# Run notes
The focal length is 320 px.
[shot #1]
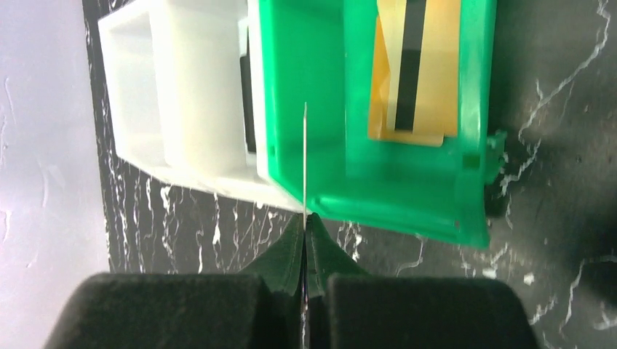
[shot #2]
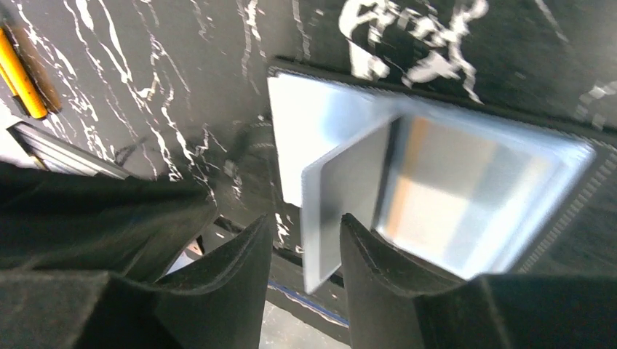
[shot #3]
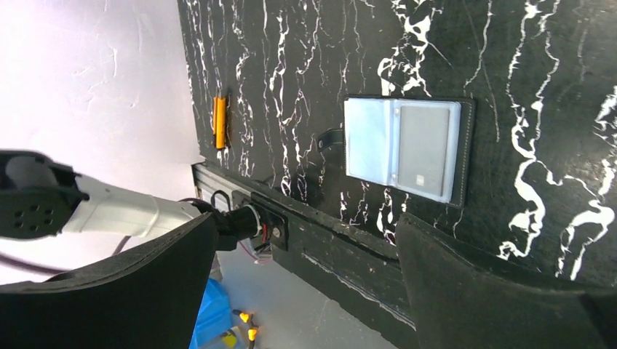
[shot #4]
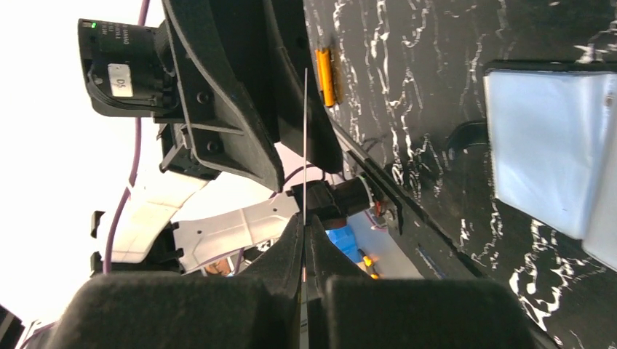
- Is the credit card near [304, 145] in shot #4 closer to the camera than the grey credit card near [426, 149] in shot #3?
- yep
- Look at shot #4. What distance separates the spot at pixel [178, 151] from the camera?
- 298 millimetres
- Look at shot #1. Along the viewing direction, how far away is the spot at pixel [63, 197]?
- 605 millimetres
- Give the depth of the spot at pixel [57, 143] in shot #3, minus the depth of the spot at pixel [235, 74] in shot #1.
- 334 millimetres
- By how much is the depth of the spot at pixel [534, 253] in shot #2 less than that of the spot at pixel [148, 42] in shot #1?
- 185 millimetres
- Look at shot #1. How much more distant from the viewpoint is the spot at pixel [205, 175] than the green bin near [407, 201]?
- 99 millimetres
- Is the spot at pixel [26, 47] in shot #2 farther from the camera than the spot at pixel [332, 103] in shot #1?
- yep
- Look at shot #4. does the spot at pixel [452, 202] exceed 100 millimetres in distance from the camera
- yep
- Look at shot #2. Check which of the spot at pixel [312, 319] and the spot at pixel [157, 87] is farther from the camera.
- the spot at pixel [312, 319]
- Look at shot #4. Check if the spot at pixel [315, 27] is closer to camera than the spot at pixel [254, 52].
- nope
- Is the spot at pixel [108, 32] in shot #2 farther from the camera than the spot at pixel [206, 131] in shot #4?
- yep
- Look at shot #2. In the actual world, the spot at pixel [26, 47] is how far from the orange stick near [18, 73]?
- 52 millimetres
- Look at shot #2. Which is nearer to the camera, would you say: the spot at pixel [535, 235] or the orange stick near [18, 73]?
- the spot at pixel [535, 235]
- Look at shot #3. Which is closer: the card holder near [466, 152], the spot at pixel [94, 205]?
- the card holder near [466, 152]
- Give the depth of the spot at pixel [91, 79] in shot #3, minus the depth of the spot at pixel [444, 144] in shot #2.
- 516 millimetres
